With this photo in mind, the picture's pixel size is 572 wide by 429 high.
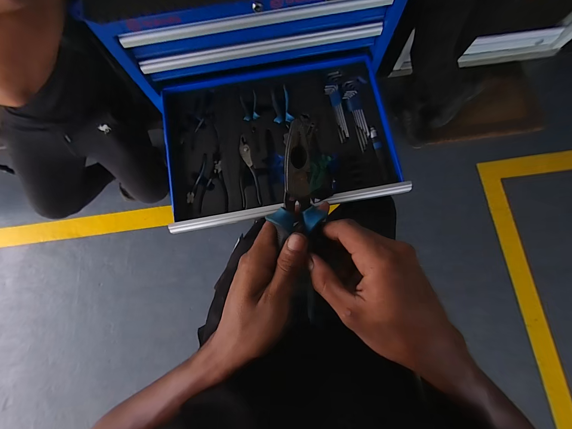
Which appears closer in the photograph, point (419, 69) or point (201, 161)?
point (201, 161)

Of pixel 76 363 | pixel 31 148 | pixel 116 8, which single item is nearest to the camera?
pixel 116 8

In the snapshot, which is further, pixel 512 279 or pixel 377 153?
pixel 512 279

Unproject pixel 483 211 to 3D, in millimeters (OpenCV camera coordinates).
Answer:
(1093, -18, 1446)

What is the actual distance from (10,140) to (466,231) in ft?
7.03

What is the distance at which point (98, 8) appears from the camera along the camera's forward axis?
0.52m

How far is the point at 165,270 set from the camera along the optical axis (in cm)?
132.5

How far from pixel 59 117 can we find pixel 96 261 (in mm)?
800

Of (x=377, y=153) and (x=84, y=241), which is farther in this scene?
(x=84, y=241)

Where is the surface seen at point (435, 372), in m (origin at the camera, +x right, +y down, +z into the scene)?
(0.124, 0.131, 0.217)

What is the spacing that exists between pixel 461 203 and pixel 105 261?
6.622ft

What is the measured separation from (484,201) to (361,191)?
3.972ft

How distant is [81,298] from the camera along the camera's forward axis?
130.6 centimetres

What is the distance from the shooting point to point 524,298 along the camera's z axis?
1319mm

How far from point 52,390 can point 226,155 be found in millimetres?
1468

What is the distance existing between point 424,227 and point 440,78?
95.0 centimetres

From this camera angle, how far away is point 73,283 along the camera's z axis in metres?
1.32

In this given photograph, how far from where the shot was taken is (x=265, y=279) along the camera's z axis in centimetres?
23.8

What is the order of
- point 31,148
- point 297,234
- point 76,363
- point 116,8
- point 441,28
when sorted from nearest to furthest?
point 297,234 < point 116,8 < point 31,148 < point 441,28 < point 76,363

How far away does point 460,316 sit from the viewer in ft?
5.31

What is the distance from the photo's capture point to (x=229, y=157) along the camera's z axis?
27.73 inches

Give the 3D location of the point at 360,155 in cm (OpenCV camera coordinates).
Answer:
(20.1, -15.9, 70.3)

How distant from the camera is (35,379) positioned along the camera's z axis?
4.020 ft
